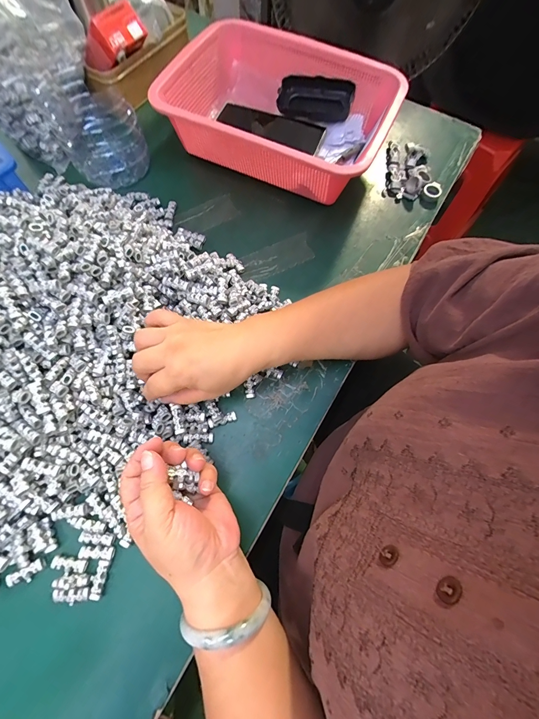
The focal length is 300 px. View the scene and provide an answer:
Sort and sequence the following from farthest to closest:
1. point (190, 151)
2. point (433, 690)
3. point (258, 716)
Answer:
point (190, 151)
point (258, 716)
point (433, 690)

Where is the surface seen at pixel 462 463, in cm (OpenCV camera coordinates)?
(12.0, 6.5, 18.8)

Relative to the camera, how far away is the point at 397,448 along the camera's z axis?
8.72 inches

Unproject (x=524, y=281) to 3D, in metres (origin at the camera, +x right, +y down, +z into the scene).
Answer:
(0.182, -0.056, 0.216)

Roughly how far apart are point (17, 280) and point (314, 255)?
324 mm

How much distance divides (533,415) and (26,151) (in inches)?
25.74

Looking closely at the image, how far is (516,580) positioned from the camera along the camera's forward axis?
0.462ft

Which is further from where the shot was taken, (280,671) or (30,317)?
(30,317)

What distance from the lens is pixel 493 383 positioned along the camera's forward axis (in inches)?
7.57

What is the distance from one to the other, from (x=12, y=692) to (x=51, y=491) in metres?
0.156

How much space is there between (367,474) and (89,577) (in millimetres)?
261

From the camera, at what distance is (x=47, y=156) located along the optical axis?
43.8 centimetres

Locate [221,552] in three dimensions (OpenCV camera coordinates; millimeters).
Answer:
(-36, 143, 224)

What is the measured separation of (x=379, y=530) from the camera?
202mm

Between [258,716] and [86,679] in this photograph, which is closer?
[258,716]

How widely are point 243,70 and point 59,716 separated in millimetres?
782

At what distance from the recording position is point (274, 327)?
28.8 centimetres

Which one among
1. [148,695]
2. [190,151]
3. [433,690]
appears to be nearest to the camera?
[433,690]

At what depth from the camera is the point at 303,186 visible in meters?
0.410

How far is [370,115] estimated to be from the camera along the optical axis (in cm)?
44.7

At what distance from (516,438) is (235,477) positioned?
23.3 centimetres

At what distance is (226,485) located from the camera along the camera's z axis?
0.306 metres
